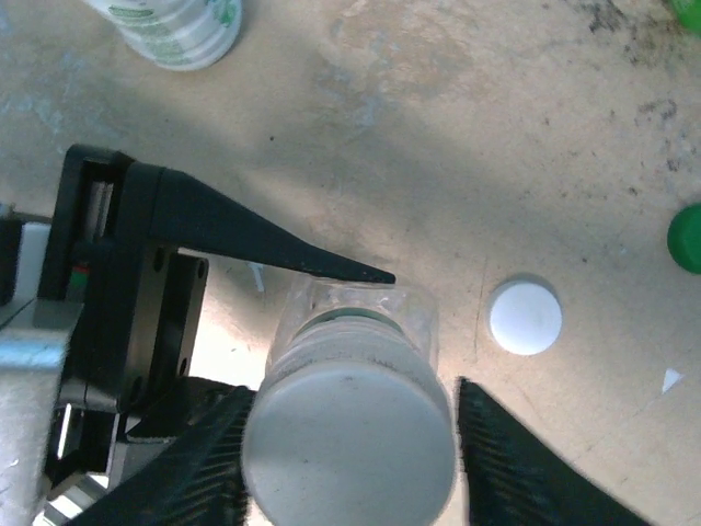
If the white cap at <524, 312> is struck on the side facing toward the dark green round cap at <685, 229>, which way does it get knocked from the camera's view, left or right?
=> left
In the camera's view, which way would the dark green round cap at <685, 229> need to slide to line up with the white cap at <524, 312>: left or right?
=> left
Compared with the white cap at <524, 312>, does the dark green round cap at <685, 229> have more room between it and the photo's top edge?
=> no
